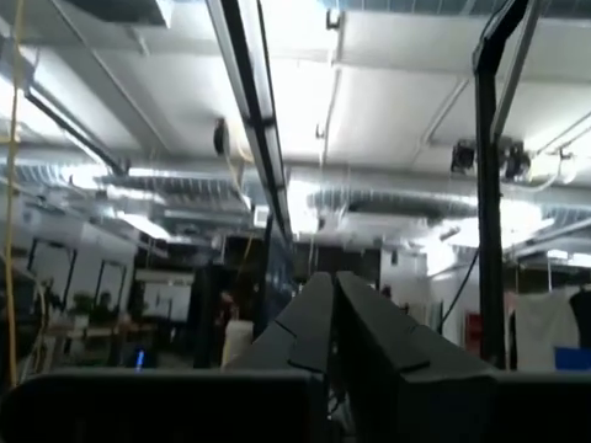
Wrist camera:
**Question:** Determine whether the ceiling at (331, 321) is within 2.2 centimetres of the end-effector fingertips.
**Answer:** Nope.

